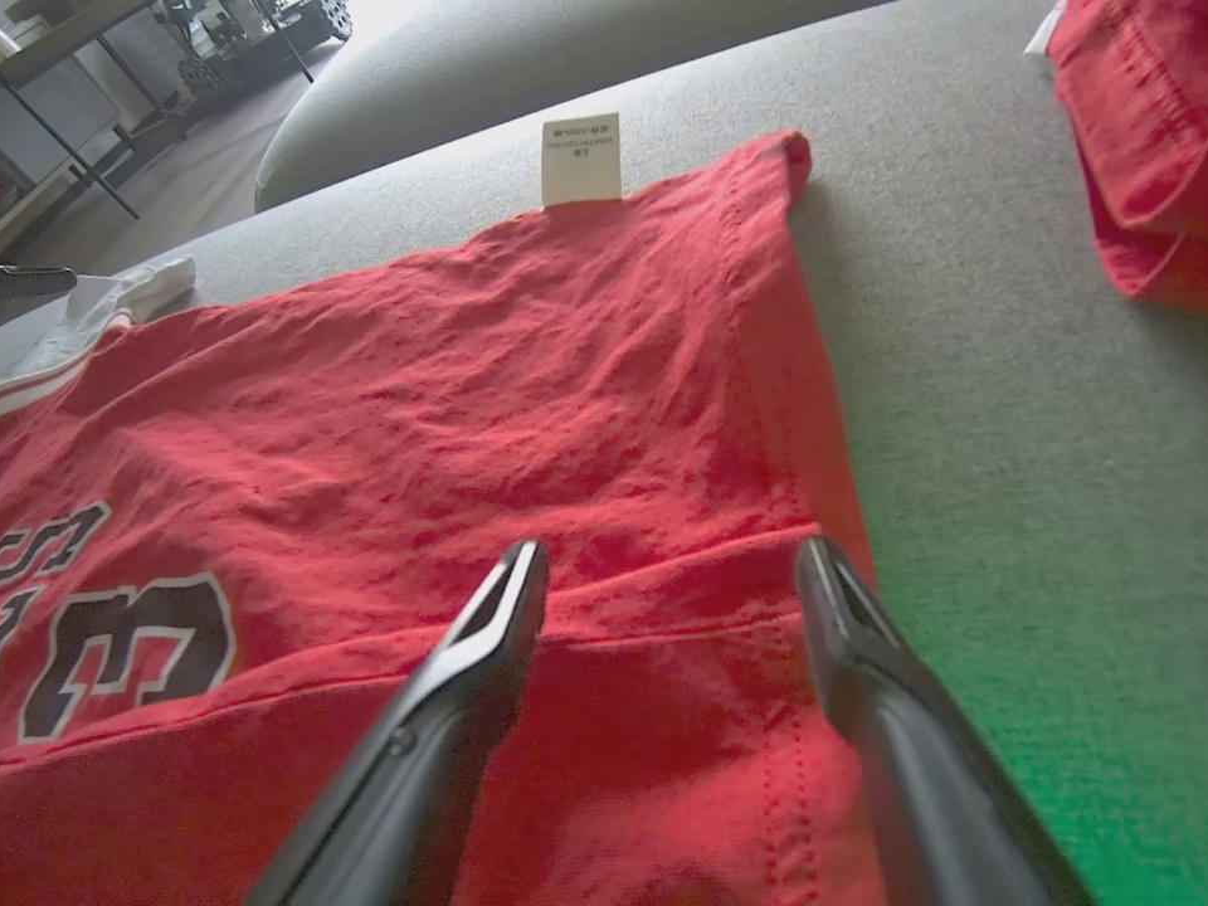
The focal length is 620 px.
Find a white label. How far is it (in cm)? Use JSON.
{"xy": [583, 156], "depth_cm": 20.1}
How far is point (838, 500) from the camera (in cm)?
11.3
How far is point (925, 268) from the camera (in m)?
0.149
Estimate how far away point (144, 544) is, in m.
0.160
